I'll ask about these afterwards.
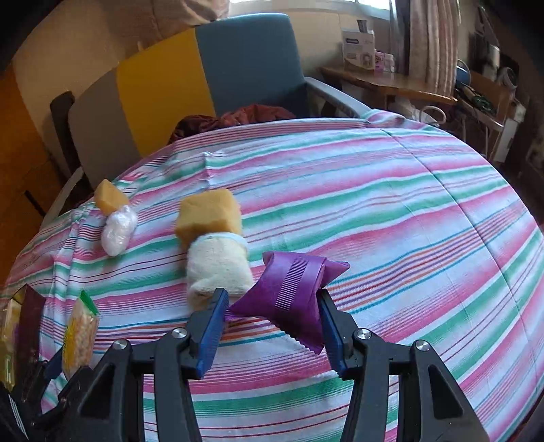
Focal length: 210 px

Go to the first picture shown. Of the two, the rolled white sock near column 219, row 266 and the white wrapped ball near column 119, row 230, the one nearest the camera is the rolled white sock.
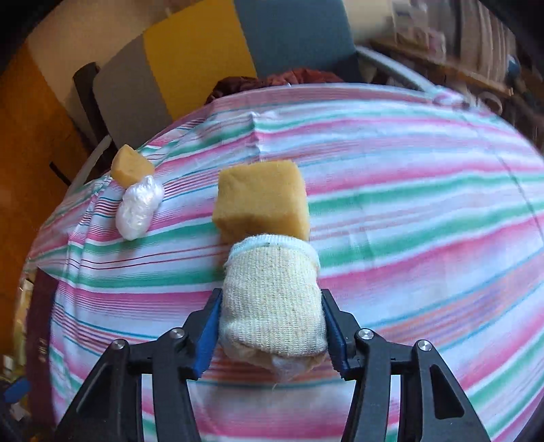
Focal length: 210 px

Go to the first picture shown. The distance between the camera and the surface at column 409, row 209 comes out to 20 cm.
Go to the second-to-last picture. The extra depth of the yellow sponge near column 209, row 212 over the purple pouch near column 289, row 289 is 10 cm.
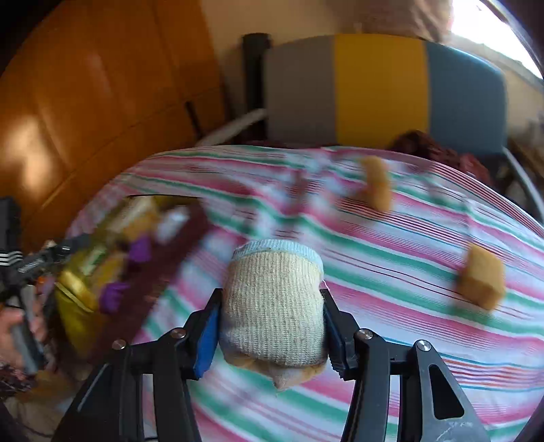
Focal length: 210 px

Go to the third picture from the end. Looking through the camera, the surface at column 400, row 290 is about 15 cm away.
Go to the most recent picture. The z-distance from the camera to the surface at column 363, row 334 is 8 cm.
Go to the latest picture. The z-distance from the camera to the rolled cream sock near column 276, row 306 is 9 cm.
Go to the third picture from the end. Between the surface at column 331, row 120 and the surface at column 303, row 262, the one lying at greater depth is the surface at column 331, row 120.
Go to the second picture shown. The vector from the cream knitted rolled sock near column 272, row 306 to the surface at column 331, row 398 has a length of 7 cm.
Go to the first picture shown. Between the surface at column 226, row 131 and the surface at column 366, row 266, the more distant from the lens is the surface at column 226, row 131.
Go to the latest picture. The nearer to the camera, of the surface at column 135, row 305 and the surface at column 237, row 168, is the surface at column 135, row 305.
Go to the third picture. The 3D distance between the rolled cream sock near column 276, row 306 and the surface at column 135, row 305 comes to 20 cm.
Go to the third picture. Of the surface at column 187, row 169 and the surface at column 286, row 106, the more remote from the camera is the surface at column 286, row 106.
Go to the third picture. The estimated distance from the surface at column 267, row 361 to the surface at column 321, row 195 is 25 cm.
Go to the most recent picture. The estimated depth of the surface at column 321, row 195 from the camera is 29 cm.
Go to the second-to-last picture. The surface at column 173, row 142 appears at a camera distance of 28 cm.
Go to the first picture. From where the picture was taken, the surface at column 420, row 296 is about 14 cm away.
